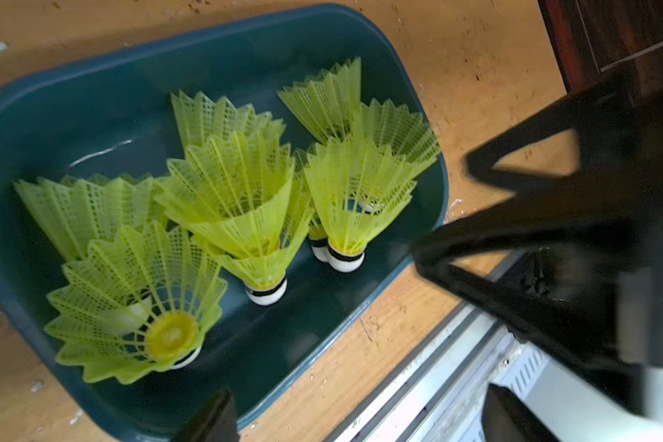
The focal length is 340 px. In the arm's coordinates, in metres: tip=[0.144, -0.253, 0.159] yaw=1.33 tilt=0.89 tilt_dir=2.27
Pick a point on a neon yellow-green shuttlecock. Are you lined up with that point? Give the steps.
Neon yellow-green shuttlecock: pixel (78, 210)
Going straight down, the gripper lands at: (213, 339)
Gap right in the picture ~ -0.072 m
Gap up in the picture ~ 0.059 m
Picture right, in the arm's axes = (cos(yaw), sin(yaw)) = (cos(1.33), sin(1.33)) = (0.238, 0.971)
Picture up, in the arm's axes = (-sin(yaw), cos(yaw)) = (-0.971, 0.238)
Move = gap right * picture right + gap up * picture up = -0.072 * (0.238, 0.971) + 0.059 * (-0.971, 0.238) = (-0.074, -0.056) m
Goal = tip + move = (0.144, -0.253) + (-0.074, -0.056) = (0.070, -0.309) m
Length of the move = sqrt((-0.074)**2 + (-0.056)**2) = 0.093 m
Lined up (within 0.02 m)? 0.093 >= 0.02, so no
